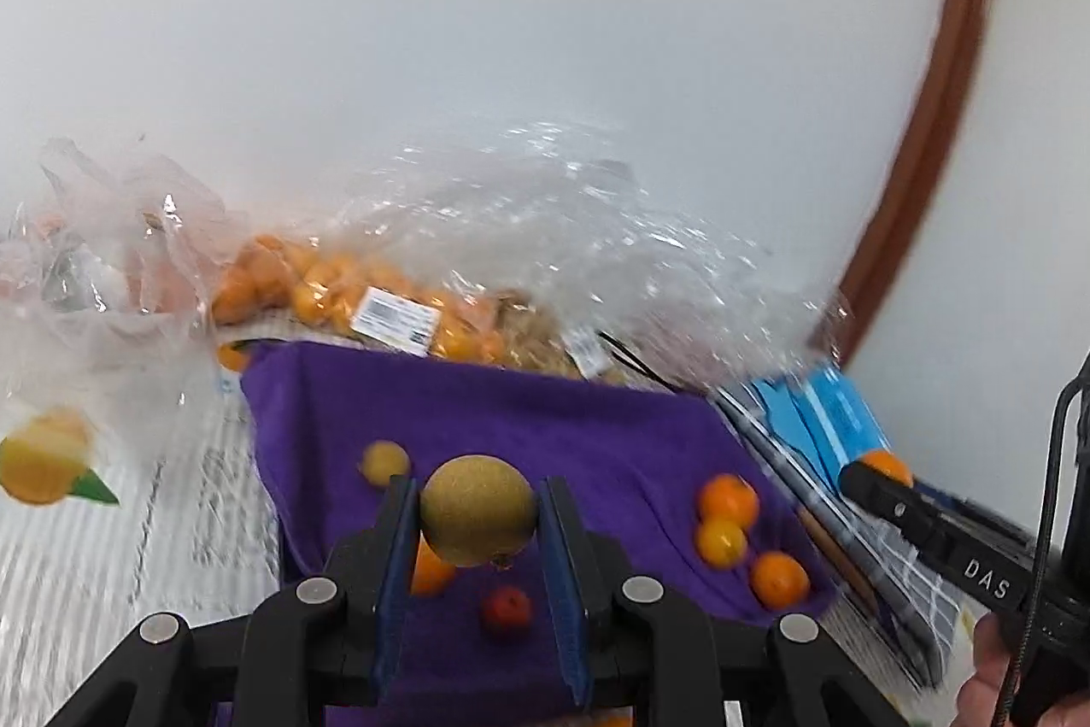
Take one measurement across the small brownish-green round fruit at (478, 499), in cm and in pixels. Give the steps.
Actual span ~ 2.5 cm
Edges: (478, 455), (478, 565)
Span in the image = 565 - 455 = 110 px
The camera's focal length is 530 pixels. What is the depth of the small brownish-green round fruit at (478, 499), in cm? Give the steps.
Distance from the camera = focal length * actual span / span in the image = 530 * 2.5 / 110 = 12.0 cm
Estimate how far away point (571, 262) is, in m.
0.46
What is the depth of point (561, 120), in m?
0.43
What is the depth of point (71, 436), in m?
0.21
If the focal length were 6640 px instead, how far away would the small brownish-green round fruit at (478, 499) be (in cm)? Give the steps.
Distance from the camera = focal length * actual span / span in the image = 6640 * 2.5 / 110 = 150.9 cm
